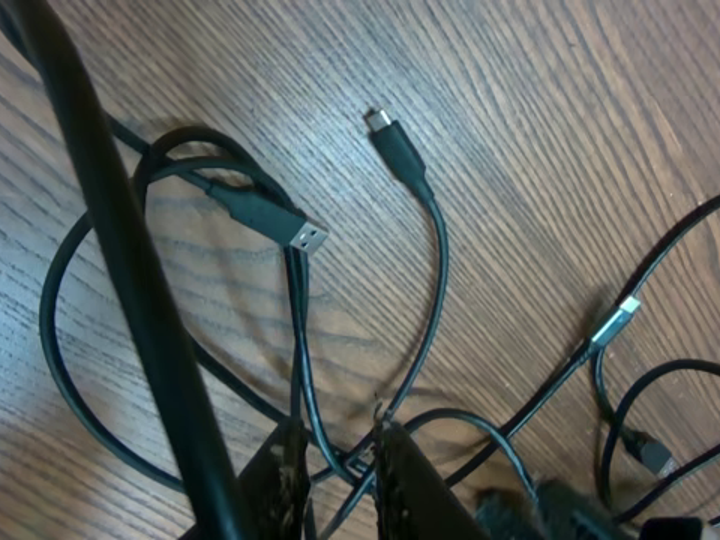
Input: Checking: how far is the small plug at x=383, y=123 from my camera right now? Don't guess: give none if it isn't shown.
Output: Approx. 19.0 cm.
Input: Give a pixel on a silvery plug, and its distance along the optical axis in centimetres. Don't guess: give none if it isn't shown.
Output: x=617, y=318, 25.3 cm
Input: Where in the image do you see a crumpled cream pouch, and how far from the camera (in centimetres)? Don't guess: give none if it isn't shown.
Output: none
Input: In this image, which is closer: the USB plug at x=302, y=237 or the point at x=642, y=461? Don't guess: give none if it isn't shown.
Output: The USB plug at x=302, y=237.
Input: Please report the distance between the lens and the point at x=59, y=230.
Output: Approx. 17.4 cm.
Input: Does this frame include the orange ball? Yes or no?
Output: No.
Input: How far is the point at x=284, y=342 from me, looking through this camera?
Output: Approx. 21.1 cm.
